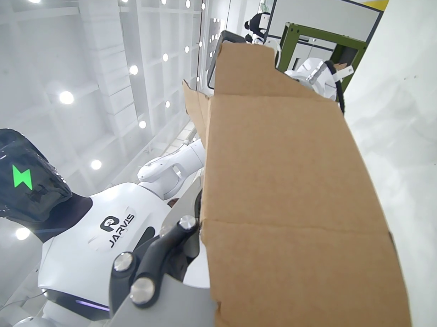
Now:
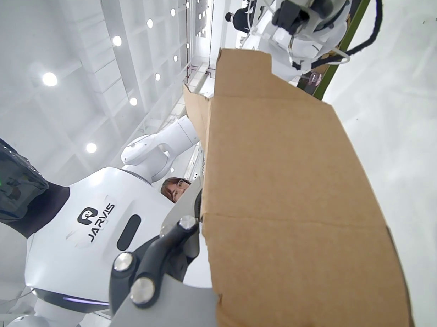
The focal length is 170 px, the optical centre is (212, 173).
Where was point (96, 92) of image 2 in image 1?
[108, 113]
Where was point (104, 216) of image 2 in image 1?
[125, 224]
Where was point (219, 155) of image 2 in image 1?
moved
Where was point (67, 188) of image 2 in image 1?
[88, 198]
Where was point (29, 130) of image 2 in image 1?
[39, 142]
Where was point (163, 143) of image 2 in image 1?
[177, 163]
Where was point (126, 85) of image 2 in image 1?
[138, 109]
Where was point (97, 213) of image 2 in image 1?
[118, 221]
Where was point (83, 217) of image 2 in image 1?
[106, 224]
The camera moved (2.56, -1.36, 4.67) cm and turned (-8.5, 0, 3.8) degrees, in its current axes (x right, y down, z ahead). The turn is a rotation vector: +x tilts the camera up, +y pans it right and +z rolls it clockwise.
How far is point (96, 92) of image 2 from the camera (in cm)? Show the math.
In image 1: (108, 113)
Lens distortion: small
Without the rotation = (108, 113) rotated by (8.5, 0, -3.8) degrees = (96, 91)
Shift in y = 91 - 92 = -1 px, too small to triangulate
Estimated depth: about 423.7 cm
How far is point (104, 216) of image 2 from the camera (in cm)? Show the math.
In image 1: (125, 224)
Lens distortion: small
Without the rotation = (125, 224) rotated by (8.5, 0, -3.8) degrees = (131, 203)
Shift in x = 131 - 104 = 27 px
Pixels from centre = 131 - 212 = -81 px
Depth = (focal length * move right - pixels from centre * move ahead) / shift = (170 * 2.56 - (-81) * 4.67) / 27 = (435.2 - (-378.27)) / 27 = 813.47 / 27 = 30.1 cm
